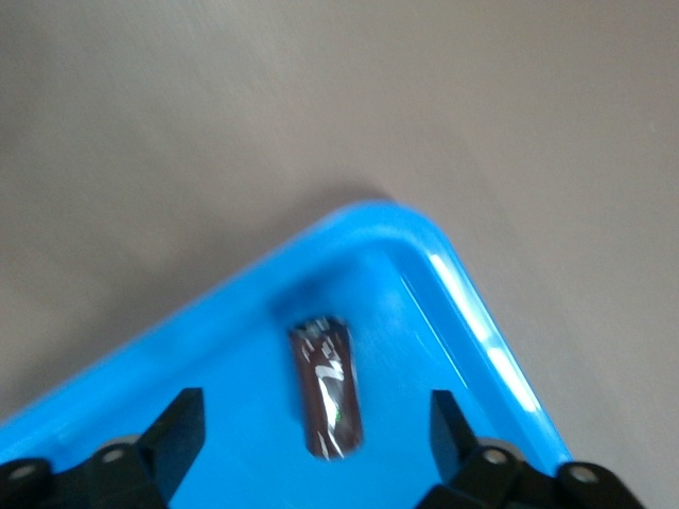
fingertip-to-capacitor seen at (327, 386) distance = 24 mm
